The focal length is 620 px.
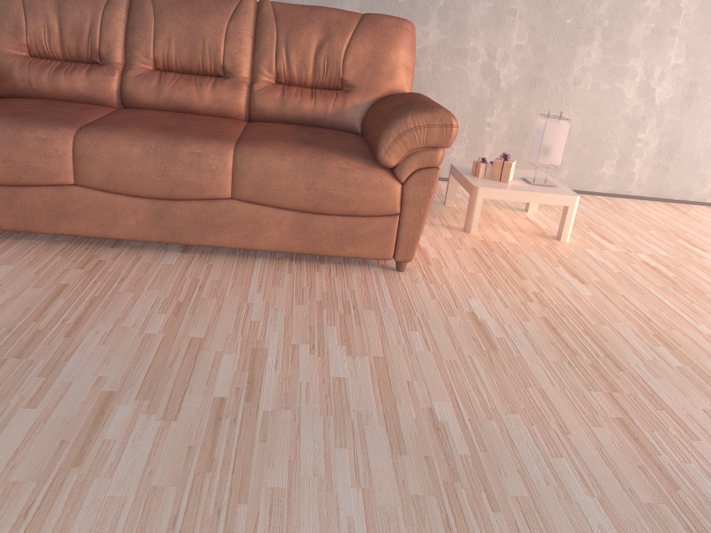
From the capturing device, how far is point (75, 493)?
3.90 ft

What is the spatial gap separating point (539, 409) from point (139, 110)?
6.70 ft

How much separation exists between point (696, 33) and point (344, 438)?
378cm

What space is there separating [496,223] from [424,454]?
208 centimetres

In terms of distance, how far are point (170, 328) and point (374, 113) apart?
1326 millimetres

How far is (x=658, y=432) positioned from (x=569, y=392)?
0.24m

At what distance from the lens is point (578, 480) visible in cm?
140

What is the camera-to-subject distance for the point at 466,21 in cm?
376

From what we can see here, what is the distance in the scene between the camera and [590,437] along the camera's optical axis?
5.11 ft

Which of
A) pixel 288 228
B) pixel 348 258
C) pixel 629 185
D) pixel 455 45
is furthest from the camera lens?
pixel 629 185

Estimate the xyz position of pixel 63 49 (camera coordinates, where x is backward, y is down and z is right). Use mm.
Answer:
(-2710, -955, -1285)

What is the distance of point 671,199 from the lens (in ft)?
14.1

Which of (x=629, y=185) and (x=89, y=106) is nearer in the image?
(x=89, y=106)

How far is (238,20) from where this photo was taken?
9.05 feet

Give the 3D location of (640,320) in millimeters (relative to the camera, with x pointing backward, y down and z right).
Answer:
(-2293, 200, 1062)

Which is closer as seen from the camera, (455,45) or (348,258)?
(348,258)

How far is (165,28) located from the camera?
8.87 ft

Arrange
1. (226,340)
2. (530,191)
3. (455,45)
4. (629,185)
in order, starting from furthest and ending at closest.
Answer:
1. (629,185)
2. (455,45)
3. (530,191)
4. (226,340)

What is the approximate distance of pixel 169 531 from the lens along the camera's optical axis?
1.13 metres

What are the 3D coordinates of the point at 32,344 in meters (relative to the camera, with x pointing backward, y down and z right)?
(-1.67, 0.21, -0.87)

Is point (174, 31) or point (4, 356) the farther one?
point (174, 31)

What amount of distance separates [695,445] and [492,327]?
27.6 inches

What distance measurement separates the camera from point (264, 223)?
7.64ft
